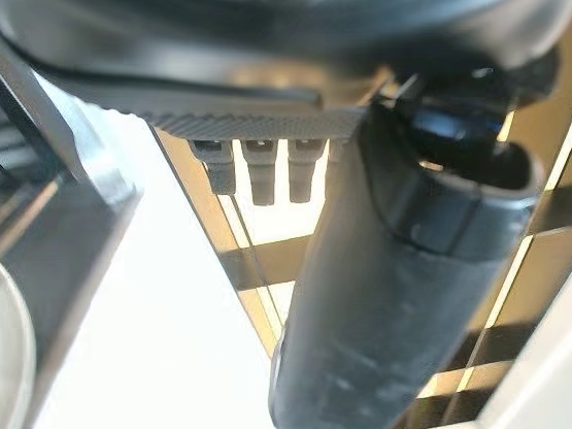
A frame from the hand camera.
Q1. Find the distance between the point at x=447, y=316 and the camera. (Unit: centimeters)
A1. Approximately 4.9 centimetres

Q2. Find the distance between the point at x=345, y=28 and the camera. (Unit: centimeters)
A2. Approximately 4.5 centimetres

Q3. Find the distance between the point at x=127, y=113 and the camera. (Unit: centimeters)
A3. Approximately 6.8 centimetres

Q4. Find the distance between the point at x=24, y=428 and the camera. (Unit: centimeters)
A4. Approximately 18.5 centimetres

Q5. Find the distance between the point at x=288, y=122 and the camera. (Unit: centimeters)
A5. Approximately 7.5 centimetres

Q6. Find the distance between the point at x=451, y=281 and the camera. (Unit: centimeters)
A6. Approximately 4.6 centimetres

